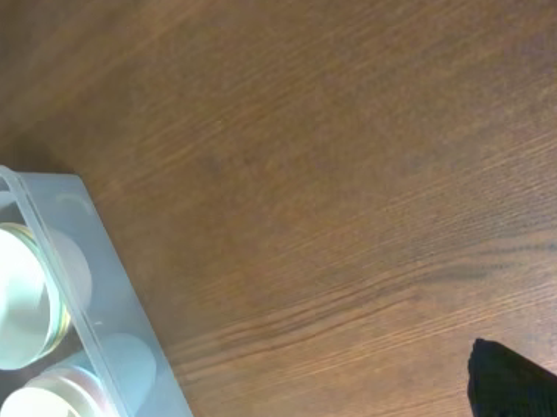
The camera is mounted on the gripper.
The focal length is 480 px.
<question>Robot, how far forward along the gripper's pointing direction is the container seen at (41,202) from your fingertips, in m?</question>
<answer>0.25 m or so.</answer>
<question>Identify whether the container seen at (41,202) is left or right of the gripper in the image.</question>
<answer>The answer is left.</answer>
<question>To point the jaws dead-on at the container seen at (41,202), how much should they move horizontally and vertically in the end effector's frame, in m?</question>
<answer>You'd move 0.13 m left and 0.08 m down.</answer>
